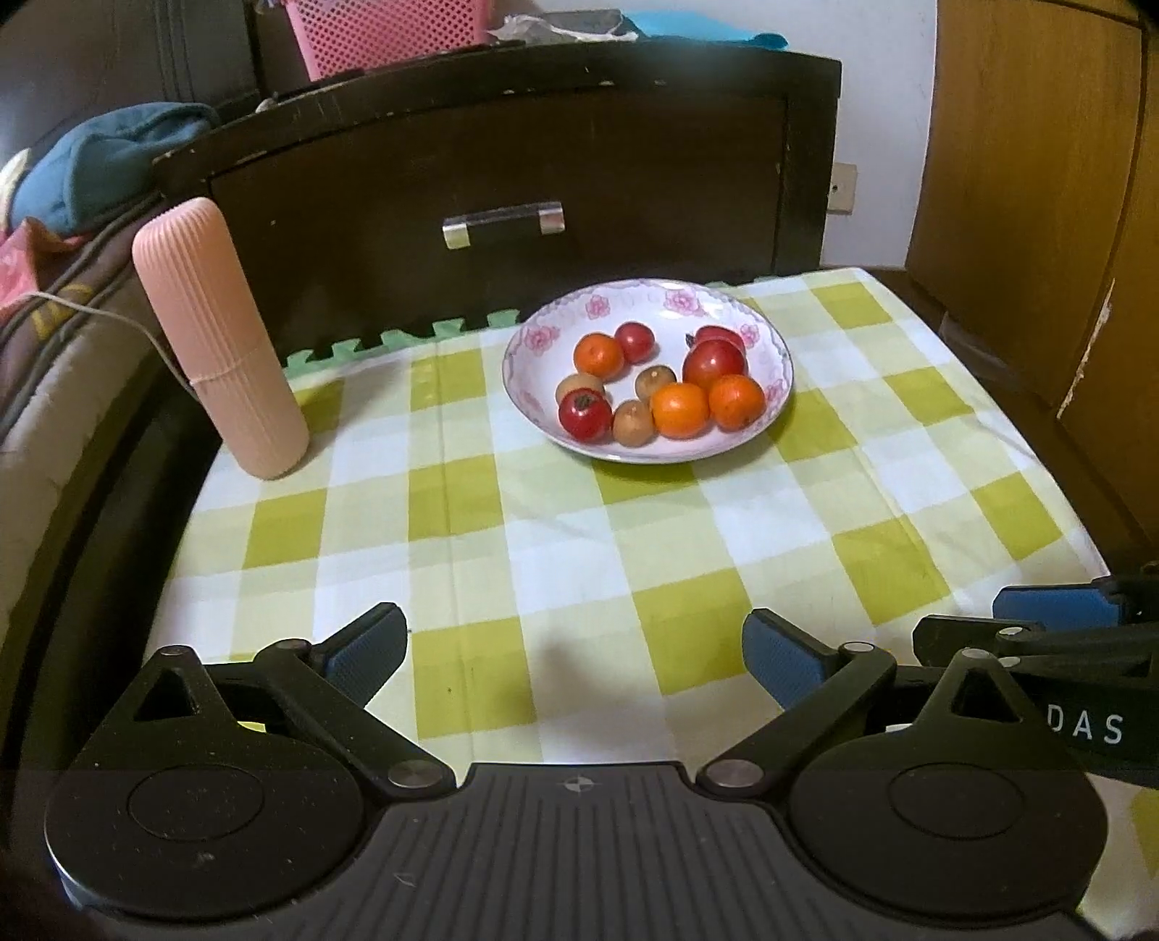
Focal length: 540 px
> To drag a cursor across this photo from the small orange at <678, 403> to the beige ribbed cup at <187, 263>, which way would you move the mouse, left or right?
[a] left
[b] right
[a] left
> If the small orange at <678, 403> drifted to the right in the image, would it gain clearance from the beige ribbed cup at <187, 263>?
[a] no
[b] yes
[b] yes
